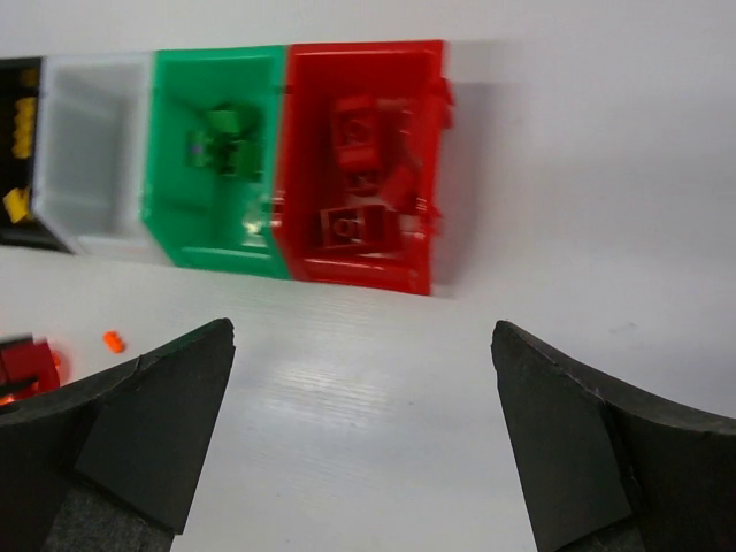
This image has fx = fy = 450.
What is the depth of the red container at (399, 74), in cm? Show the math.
Real size ≈ 17.9 cm
Edge pixels: (348, 282), (373, 43)
Size in the image = √((373 - 348)² + (282 - 43)²) = 240 px
Distance from the camera = focal length × real size / size in the image = 450 × 17.9 / 240 = 33.6 cm
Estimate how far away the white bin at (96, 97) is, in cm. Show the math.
Real size ≈ 18.2 cm
Edge pixels: (94, 55), (101, 255)
Size in the image = √((101 - 94)² + (255 - 55)²) = 200 px
Distance from the camera = focal length × real size / size in the image = 450 × 18.2 / 200 = 41.0 cm
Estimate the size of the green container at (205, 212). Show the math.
Real size ≈ 18.1 cm
Edge pixels: (211, 50), (216, 269)
Size in the image = √((216 - 211)² + (269 - 50)²) = 219 px
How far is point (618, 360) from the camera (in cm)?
34.8
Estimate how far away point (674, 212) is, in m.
0.338
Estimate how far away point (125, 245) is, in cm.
42.4
